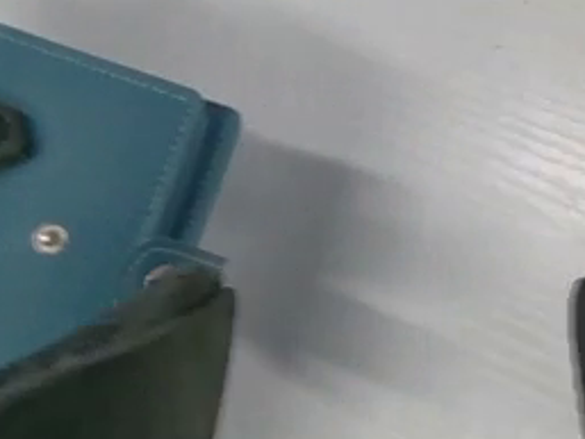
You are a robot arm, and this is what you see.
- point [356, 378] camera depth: 32.3 centimeters
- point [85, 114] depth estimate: 28.0 centimeters
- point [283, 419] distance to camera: 33.7 centimeters
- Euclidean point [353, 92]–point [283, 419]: 11.4 centimeters
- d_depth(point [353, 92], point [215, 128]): 5.6 centimeters
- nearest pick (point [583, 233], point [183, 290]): point [183, 290]
